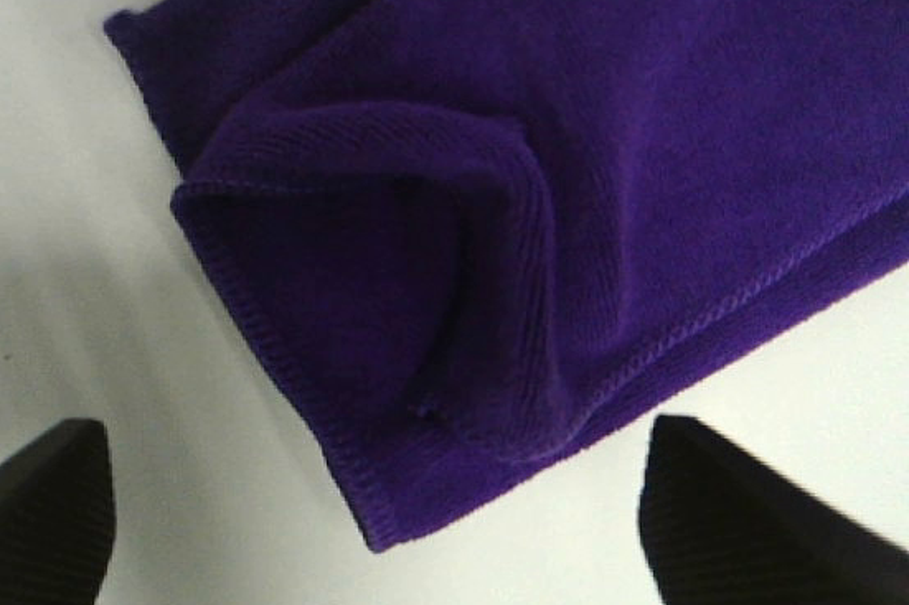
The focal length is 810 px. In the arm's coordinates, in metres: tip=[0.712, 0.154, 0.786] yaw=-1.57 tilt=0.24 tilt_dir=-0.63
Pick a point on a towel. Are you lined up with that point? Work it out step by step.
Towel: pixel (522, 162)
Where the gripper would land: (332, 357)
Offset right in the image ≈ 0.038 m
Offset up in the image ≈ 0.045 m
Image right, in the arm's axes = (cos(yaw), sin(yaw)) = (cos(-1.57), sin(-1.57)) = (0.001, -1.000)
Image up, in the arm's axes = (-sin(yaw), cos(yaw)) = (1.000, 0.001)
Move = offset right × image right + offset up × image up = 0.038 × (0.001, -1.000) + 0.045 × (1.000, 0.001) = (0.045, -0.038) m
Target = tip + move = (0.712, 0.154) + (0.045, -0.038) = (0.757, 0.116) m
Length of the move = √(0.045² + (-0.038)²) = 0.059 m
Lined up (within 0.02 m)? 0.059 ≥ 0.02, so no
